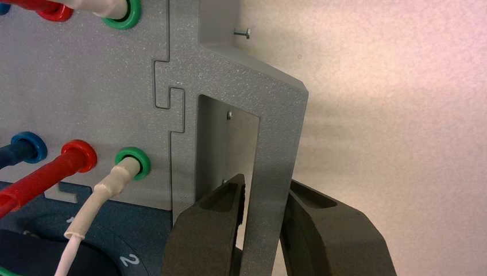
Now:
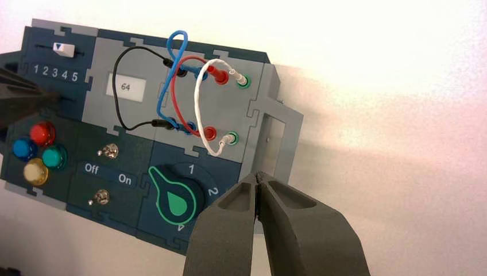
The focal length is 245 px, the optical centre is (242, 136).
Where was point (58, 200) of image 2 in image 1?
out of view
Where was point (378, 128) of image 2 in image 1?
[386, 35]
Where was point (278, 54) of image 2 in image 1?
out of view
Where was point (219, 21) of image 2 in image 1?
out of view
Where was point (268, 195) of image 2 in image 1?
on the gripper
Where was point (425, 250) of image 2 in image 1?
[446, 220]
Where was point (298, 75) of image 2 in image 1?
out of view
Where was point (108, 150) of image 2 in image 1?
out of view
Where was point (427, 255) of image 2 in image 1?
[448, 226]
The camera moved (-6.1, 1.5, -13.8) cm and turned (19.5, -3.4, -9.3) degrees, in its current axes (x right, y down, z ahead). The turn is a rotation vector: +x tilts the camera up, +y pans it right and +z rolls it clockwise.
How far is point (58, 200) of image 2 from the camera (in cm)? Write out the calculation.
Same point in image 1: out of view, so can't triangulate
Depth by eye ~ 29.7 cm
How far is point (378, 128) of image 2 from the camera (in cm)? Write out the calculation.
Same point in image 1: (386, 35)
Lens distortion: small
Without the rotation = (386, 35) rotated by (-19.5, 3.4, 9.3) degrees = (404, 146)
Parallax in x = 404 - 378 = 26 px
Pixels from centre = 404 - 242 = 162 px
Depth = (focal length * move right - pixels from centre * move ahead) / parallax = (245 * (-6.1) - 162 * (-13.8)) / 26 = (-1494.5 - (-2235.6)) / 26 = 741.1 / 26 = 28.5 cm
